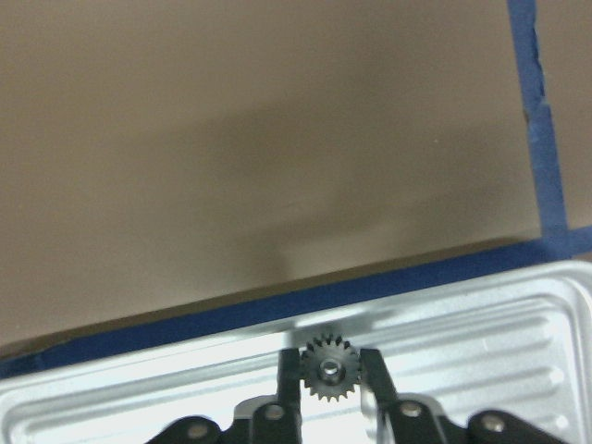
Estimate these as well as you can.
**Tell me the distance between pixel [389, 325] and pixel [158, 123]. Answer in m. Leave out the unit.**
0.113

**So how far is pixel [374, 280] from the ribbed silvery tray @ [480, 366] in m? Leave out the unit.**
0.053

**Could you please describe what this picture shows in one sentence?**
A black gripper holds a small, dark toothed gear above a ribbed silvery tray, beside a brown surface edged with blue tape.

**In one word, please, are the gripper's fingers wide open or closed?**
Closed.

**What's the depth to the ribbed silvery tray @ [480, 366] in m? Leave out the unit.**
0.165

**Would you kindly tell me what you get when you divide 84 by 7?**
Dividing 84 by 7 gives 12.

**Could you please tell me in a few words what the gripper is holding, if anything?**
A small toothed gear.

